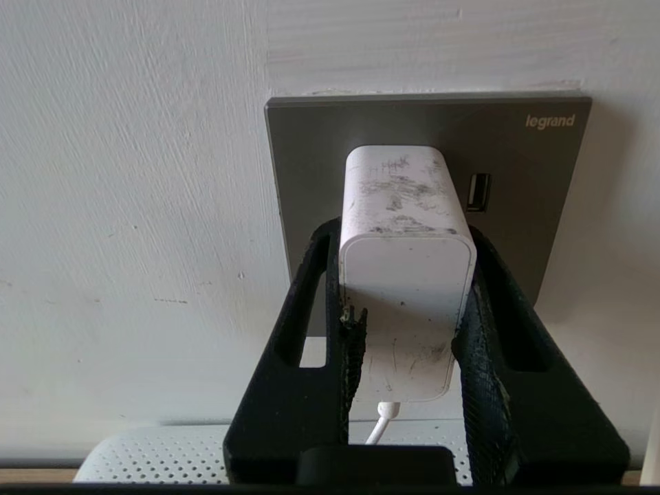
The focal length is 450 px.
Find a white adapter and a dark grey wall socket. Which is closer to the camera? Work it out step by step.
White adapter: at (408, 255), depth: about 9.5 cm
Dark grey wall socket: at (506, 136), depth: about 12.4 cm
Depths: 9.5 < 12.4
Answer: white adapter
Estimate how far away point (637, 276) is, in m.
0.169
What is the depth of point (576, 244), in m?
0.161
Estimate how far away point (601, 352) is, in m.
0.188
